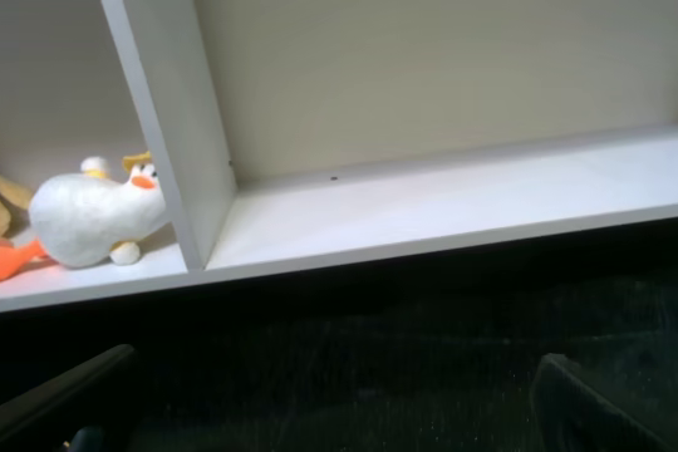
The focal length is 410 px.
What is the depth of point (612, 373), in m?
0.288
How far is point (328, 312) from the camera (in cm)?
39.4
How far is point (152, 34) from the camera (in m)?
0.280
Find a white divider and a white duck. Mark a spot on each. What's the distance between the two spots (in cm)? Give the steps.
White divider: pixel (155, 25), depth ≈ 28.5 cm
White duck: pixel (93, 214), depth ≈ 31.4 cm
Offset in the image plane ≈ 14.3 cm
Depth offset = 31.4 − 28.5 = 2.9 cm
Distance = √(offset in the image plane² + depth offset²) = √(14.3² + 2.9²) = 14.6 cm
